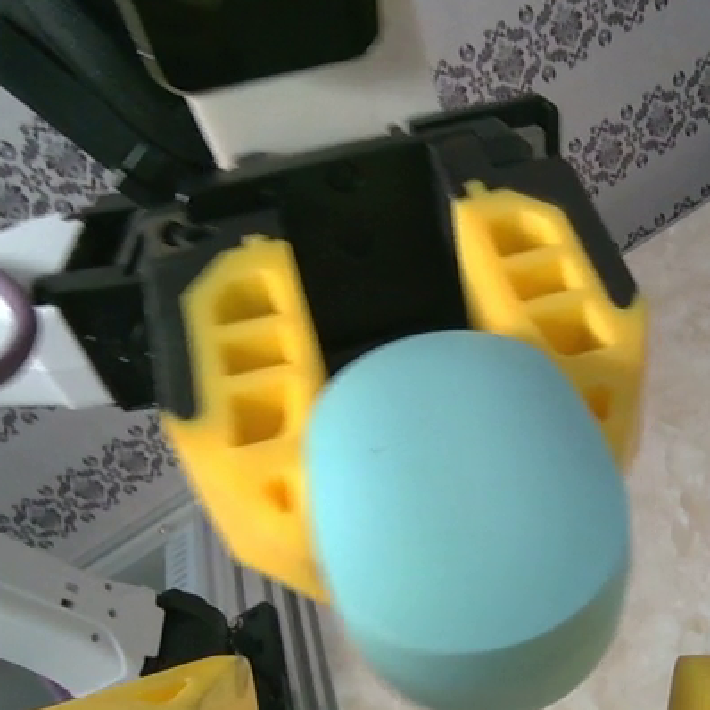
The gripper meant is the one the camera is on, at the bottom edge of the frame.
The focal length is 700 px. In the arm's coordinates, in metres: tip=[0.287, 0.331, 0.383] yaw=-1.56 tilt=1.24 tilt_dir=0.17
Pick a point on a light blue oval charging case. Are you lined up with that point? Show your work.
Light blue oval charging case: at (468, 503)
Going straight down, the gripper lands at: (463, 691)
Offset right in the picture ≈ 0.011 m
Offset up in the picture ≈ 0.012 m
Picture right, in the arm's axes = (cos(yaw), sin(yaw)) = (cos(-1.56), sin(-1.56)) = (0.011, -1.000)
Picture up, in the arm's axes = (-sin(yaw), cos(yaw)) = (1.000, 0.011)
Move = offset right × picture right + offset up × picture up = 0.011 × (0.011, -1.000) + 0.012 × (1.000, 0.011) = (0.012, -0.011) m
Target = tip + move = (0.287, 0.331) + (0.012, -0.011) = (0.299, 0.320) m
Length of the move = √(0.012² + (-0.011)²) = 0.016 m
Lined up (within 0.02 m)? 0.016 < 0.02, so yes
